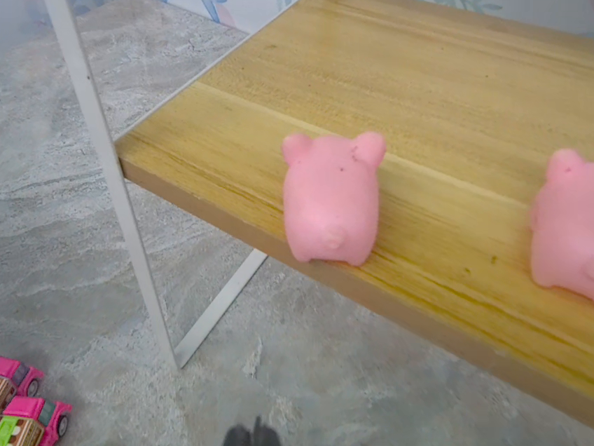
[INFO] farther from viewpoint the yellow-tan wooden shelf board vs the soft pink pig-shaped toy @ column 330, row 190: the yellow-tan wooden shelf board
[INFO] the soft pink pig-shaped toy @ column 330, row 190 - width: 3 cm
